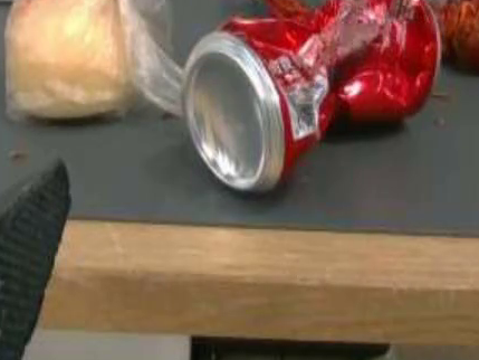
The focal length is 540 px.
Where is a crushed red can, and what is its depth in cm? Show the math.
Position in the image: (355, 60)
Opposite edges: (191, 135), (431, 10)
Size in pixels = √((431 − 191)² + (135 − 10)²) = 271 px
Real size ≈ 13.4 cm
Depth = focal length × real size / size in pixels = 540 × 13.4 / 271 = 26.7 cm
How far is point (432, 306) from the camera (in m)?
0.209
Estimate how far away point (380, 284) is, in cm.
20.7
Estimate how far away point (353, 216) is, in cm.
23.5
